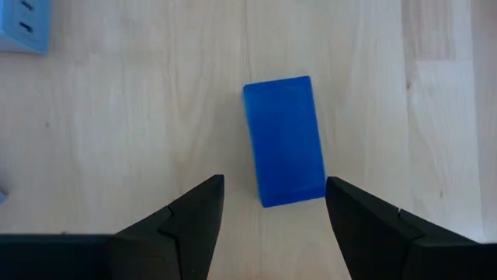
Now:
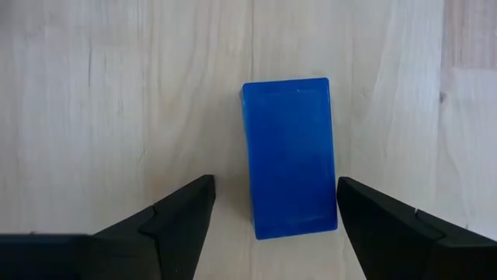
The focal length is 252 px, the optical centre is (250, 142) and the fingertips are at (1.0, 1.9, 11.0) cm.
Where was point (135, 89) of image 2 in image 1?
[159, 97]
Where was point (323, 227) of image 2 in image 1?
[315, 195]
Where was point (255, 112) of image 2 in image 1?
[255, 110]
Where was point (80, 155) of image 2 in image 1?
[120, 155]
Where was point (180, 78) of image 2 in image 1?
[193, 85]
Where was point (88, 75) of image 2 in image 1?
[122, 89]
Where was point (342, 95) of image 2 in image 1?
[325, 87]
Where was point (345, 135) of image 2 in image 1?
[330, 121]
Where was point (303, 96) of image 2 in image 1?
[291, 93]
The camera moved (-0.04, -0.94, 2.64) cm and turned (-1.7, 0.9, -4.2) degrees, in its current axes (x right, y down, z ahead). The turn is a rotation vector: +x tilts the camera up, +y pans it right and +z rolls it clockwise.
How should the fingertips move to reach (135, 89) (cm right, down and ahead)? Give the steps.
Match in image 1: (159, 97)
Lens distortion: small
Without the rotation = (159, 97) rotated by (1.7, -0.9, 4.2) degrees = (158, 82)
Disparity in x = 158 − 135 = 23 px
Pixels from centre = 158 − 250 = -92 px
Depth = (focal length × move right − pixels from centre × move ahead) ÷ disparity = (252 × (-0.04) − (-92) × 2.64) ÷ 23 = (-10.08 − (-242.88)) ÷ 23 = 232.8 ÷ 23 = 10.1 cm
Right of the camera = (x − centre x) × depth ÷ focal length = (135 − 250) × 10.1 ÷ 252 = -4.6 cm
Down from the camera = (y − centre y) × depth ÷ focal length = (89 − 142) × 10.1 ÷ 252 = -2.1 cm
From the fingertips = (right, down, depth) − fingertips = (-4.6, -2.1, 10.1) − (1.0, 1.9, 11.0) = (-5.6, -4.0, -0.9) cm
Between the fingers? no
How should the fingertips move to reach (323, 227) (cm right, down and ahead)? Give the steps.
Match in image 1: (315, 195)
Lens distortion: small
Without the rotation = (315, 195) rotated by (1.7, -0.9, 4.2) degrees = (307, 191)
Disparity in y = 191 − 227 = -36 px
Pixels from centre = 191 − 142 = 49 px
Depth = (focal length × move down − pixels from centre × move ahead) ÷ disparity = (252 × (-0.94) − 49 × 2.64) ÷ (-36) = (-236.88 − 129.36) ÷ (-36) = -366.24 ÷ (-36) = 10.2 cm
Right of the camera = (x − centre x) × depth ÷ focal length = (323 − 250) × 10.2 ÷ 252 = 3.0 cm
Down from the camera = (y − centre y) × depth ÷ focal length = (227 − 142) × 10.2 ÷ 252 = 3.4 cm
From the fingertips = (right, down, depth) − fingertips = (3.0, 3.4, 10.2) − (1.0, 1.9, 11.0) = (2.0, 1.5, -0.8) cm
Between the fingers? maybe
